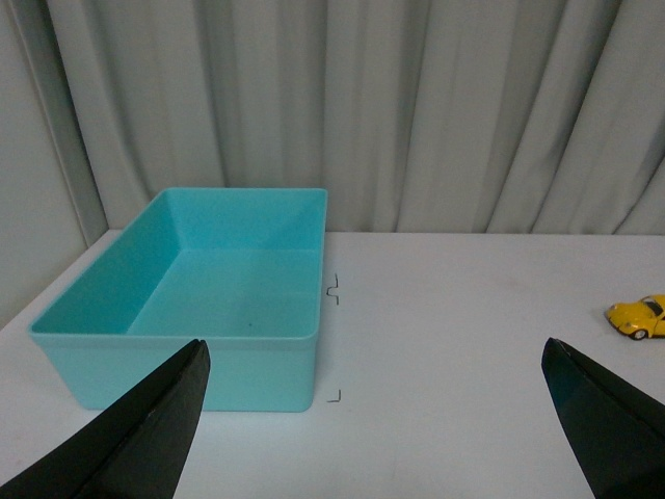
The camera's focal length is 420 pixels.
Query: Would you say pixel (467,427) sits under 20 cm away from the camera?
Result: No
Query: How far from the camera would you say pixel (126,266) is (cm)?
Result: 48.9
Query: Of pixel (50,421) and pixel (109,419), which one is farther from the camera?
Result: pixel (50,421)
Query: What distance separates pixel (105,40) from the camera (cm)?
Result: 53.0
Query: camera to pixel (594,125) distance pls
Report lengths in cm.
Result: 57.1
Query: So how far is pixel (126,266) from pixel (105,40) (cm)?
Result: 29.8
Query: Find the distance between pixel (181,252) and the camera. Report lengths in cm.
Result: 63.4
Query: What's the spatial distance between pixel (50,421) and pixel (109,419) (cm)?
Result: 39.6
